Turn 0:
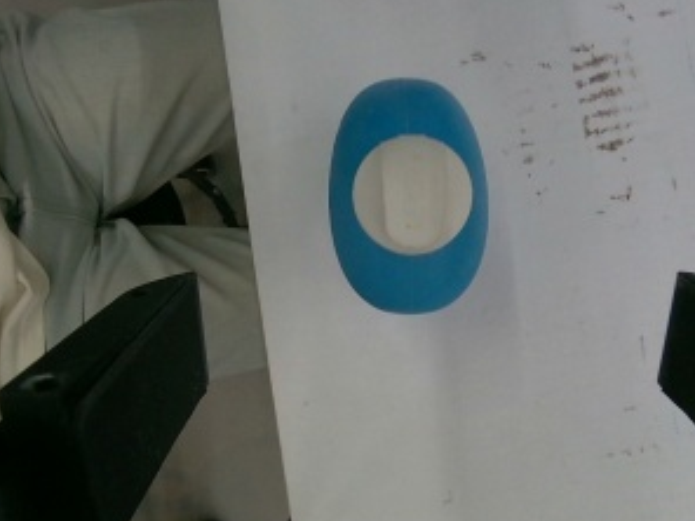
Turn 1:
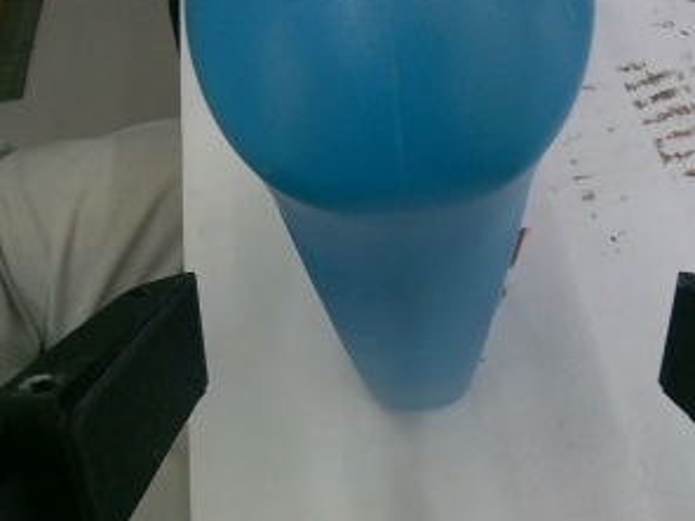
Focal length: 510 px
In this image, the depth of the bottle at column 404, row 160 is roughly 5.5 cm.
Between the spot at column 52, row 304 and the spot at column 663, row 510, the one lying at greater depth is the spot at column 52, row 304.
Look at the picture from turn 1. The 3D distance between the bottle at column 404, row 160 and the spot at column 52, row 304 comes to 43.2 cm.
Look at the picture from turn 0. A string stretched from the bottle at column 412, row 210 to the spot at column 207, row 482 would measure 101.3 cm.
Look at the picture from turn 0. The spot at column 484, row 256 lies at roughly 32.3 cm from the camera.
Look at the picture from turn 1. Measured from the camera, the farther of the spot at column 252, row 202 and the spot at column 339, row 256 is the spot at column 252, row 202.
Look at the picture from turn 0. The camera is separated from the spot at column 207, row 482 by 99.8 cm.
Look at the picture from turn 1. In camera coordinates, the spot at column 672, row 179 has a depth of 22.0 cm.
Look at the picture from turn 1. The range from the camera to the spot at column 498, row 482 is 18.1 cm.
